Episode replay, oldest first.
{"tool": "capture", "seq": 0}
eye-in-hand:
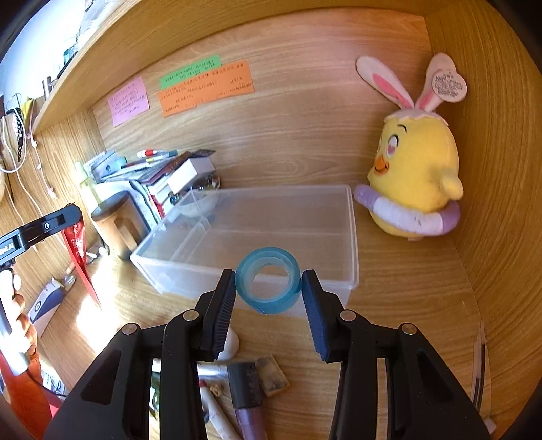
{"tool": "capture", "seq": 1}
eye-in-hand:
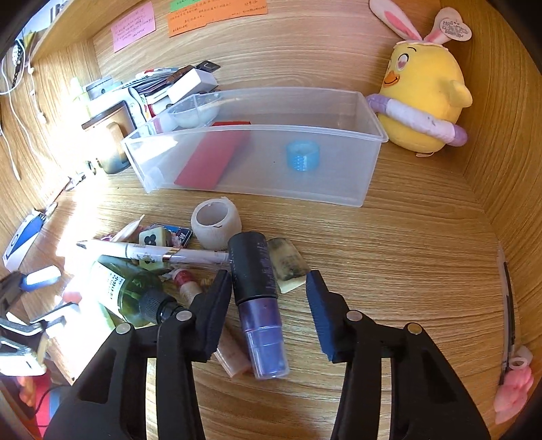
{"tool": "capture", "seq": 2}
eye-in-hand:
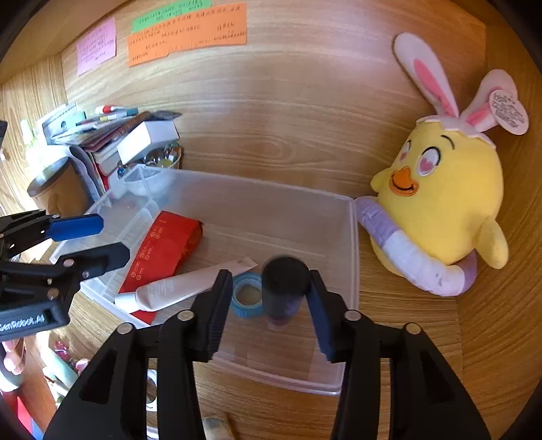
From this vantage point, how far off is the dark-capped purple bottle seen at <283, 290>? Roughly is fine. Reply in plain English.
Roughly 10 cm from the viewpoint.

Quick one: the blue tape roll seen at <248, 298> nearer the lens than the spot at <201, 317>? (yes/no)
no

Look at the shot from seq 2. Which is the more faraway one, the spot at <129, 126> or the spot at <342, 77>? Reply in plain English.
The spot at <129, 126> is the more distant one.

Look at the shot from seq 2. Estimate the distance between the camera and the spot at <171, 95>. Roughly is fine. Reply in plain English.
Around 25 cm.

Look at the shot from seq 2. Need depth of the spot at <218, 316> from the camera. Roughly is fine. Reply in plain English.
It's roughly 8 cm from the lens.

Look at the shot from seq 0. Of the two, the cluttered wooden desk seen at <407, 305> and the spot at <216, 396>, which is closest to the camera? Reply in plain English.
The spot at <216, 396> sits closer.

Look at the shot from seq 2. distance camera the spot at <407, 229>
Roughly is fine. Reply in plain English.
Close to 15 cm.

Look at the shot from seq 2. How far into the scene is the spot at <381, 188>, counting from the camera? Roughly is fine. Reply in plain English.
Roughly 20 cm from the viewpoint.

